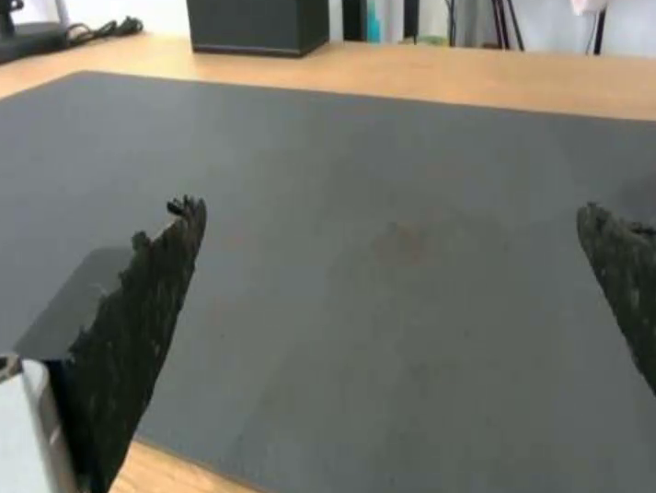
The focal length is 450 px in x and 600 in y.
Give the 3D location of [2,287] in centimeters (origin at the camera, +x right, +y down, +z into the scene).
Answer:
(-20.7, 1.9, 29.9)

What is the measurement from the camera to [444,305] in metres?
0.253

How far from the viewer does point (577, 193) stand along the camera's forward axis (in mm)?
332

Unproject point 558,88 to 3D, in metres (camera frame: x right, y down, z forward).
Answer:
(0.279, -0.143, 0.520)

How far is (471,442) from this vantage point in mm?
191

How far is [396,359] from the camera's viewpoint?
8.97 inches

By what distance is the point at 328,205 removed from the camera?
346 millimetres

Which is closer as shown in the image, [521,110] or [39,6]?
[521,110]

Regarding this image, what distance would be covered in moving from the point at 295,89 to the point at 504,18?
91.41 inches

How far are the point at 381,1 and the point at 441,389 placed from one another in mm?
1115

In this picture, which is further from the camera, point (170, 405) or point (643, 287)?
point (170, 405)

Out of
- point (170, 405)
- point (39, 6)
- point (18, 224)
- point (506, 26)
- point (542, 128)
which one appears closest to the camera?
point (170, 405)

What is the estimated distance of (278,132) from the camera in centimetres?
46.3

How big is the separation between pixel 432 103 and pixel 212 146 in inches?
9.51

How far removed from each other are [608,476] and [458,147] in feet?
0.887

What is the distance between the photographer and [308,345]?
24.1 cm

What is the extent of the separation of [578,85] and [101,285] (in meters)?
0.574

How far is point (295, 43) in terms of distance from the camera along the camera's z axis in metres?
0.683

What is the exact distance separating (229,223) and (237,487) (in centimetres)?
17.6

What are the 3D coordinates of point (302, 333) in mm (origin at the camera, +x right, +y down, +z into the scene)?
(-13, 35, 247)

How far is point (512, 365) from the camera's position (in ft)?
0.715

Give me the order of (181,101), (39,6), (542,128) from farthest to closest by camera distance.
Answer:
(39,6) > (181,101) > (542,128)

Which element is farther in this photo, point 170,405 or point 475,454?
point 170,405
